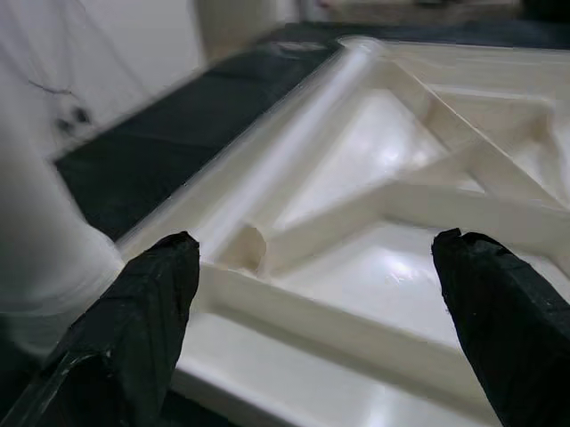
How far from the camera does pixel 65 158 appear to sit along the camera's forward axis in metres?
0.39

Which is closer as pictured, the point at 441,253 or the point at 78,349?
the point at 78,349

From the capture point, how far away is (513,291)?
6.9 cm

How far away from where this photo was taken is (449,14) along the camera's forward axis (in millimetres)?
892

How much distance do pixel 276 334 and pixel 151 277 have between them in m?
0.12

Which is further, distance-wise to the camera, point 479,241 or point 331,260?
point 331,260

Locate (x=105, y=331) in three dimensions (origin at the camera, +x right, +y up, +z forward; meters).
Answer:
(-0.031, -0.021, 0.062)

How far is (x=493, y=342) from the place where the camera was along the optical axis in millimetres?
75

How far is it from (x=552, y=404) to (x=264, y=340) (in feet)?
0.43

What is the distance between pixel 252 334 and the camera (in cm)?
18.2

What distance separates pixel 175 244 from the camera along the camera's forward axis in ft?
0.31

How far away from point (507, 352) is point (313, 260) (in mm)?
141

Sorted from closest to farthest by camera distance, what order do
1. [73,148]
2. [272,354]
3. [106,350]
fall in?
[106,350] < [272,354] < [73,148]

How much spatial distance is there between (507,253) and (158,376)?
0.266 feet

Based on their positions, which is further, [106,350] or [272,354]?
[272,354]

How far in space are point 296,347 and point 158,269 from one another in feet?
0.38

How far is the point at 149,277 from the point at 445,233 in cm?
7.8

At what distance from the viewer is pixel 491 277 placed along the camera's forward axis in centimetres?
7.5

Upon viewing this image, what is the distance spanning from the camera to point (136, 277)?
0.248 feet

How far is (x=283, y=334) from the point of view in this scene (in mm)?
179

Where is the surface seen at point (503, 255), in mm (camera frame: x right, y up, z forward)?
(49, -11, 81)

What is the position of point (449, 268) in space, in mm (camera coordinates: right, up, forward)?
(42, -16, 93)

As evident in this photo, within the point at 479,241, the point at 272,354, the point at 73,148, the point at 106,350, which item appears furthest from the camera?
the point at 73,148
